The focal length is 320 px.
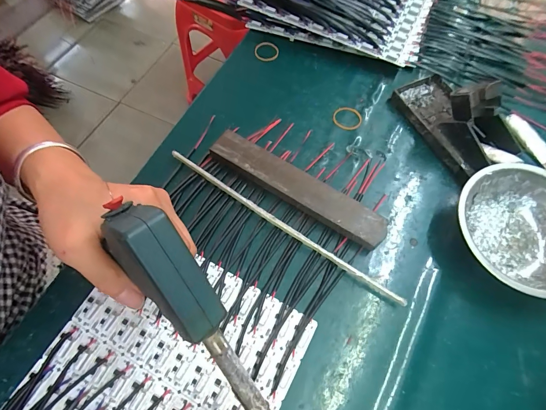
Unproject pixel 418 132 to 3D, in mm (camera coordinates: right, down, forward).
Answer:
(175, -87, 378)

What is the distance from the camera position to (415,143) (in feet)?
1.24

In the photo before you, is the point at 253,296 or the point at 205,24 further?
the point at 205,24

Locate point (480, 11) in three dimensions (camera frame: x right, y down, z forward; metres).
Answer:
(0.309, -0.288, 0.470)

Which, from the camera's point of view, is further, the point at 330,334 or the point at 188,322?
the point at 330,334

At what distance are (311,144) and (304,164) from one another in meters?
0.03

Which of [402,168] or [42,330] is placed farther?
[402,168]

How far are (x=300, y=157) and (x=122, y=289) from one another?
9.07 inches

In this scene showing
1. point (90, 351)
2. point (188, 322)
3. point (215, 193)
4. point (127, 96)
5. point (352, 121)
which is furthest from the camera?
point (127, 96)

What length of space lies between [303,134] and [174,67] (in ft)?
3.53

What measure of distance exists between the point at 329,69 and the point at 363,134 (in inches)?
4.42

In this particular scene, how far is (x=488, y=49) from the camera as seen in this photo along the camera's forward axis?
17.53 inches

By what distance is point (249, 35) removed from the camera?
44.9 cm

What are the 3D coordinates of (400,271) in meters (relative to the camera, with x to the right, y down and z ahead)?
(0.125, 0.065, 0.309)

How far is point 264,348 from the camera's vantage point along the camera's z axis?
0.28 metres

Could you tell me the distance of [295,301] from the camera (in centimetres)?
29.6

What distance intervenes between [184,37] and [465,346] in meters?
1.09

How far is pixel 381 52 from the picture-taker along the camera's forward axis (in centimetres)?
41.1

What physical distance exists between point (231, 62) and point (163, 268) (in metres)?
0.34

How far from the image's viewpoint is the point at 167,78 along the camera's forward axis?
49.57 inches

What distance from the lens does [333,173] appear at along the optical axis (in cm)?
35.6

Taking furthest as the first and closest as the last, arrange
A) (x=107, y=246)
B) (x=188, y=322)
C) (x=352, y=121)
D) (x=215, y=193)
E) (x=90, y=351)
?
(x=352, y=121), (x=215, y=193), (x=90, y=351), (x=107, y=246), (x=188, y=322)

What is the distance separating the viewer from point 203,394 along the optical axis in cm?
26.4
